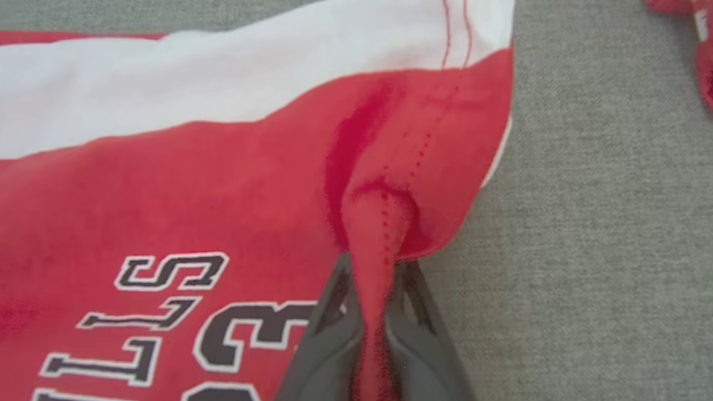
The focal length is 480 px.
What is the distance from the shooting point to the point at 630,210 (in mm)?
124

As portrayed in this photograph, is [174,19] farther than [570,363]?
Yes

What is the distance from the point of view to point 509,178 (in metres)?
0.131

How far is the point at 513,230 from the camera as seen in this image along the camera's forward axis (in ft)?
0.411

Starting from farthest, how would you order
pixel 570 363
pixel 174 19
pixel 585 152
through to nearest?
pixel 174 19 → pixel 585 152 → pixel 570 363

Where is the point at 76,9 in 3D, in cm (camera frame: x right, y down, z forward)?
(-9.9, -6.8, 18.0)

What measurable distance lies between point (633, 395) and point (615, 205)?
50mm

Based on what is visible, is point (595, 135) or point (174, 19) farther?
point (174, 19)

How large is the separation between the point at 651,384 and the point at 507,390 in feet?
0.116

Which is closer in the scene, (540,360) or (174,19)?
(540,360)

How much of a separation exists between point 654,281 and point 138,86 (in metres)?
0.164

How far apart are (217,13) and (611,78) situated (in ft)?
0.423

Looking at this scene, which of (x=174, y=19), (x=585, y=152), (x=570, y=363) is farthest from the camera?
(x=174, y=19)

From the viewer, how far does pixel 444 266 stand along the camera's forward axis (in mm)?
124

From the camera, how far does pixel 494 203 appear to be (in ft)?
0.423

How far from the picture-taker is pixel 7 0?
0.189m

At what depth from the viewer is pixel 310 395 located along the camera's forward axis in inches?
2.60

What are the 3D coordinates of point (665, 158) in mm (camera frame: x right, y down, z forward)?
(87, -12, 128)

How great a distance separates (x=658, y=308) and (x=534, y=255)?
3.4cm

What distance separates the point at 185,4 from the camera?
17.4 cm

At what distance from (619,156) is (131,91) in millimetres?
151

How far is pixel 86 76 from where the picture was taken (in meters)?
0.166

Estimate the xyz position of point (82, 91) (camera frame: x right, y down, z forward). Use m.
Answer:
(-0.089, -0.035, 0.164)
